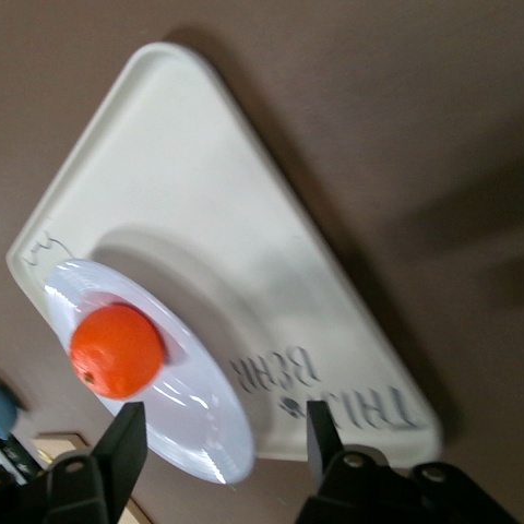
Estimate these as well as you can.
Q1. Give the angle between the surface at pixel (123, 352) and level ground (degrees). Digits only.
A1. 70

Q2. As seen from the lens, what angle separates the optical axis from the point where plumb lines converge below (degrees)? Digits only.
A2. 47

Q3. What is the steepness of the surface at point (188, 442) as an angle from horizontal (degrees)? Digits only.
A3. 24

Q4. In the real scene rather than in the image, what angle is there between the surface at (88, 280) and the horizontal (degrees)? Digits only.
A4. 11

